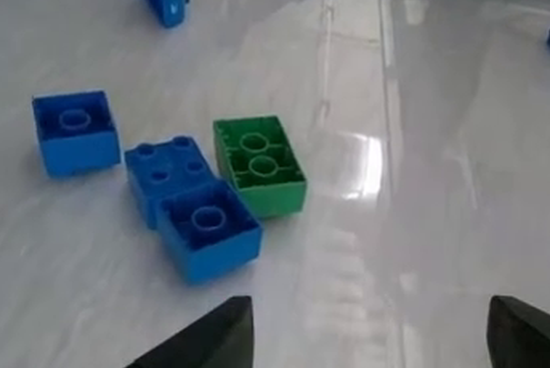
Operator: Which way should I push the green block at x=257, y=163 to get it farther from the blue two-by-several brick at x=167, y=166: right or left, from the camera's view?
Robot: right
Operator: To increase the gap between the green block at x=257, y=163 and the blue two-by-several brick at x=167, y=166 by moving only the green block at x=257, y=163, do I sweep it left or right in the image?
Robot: right
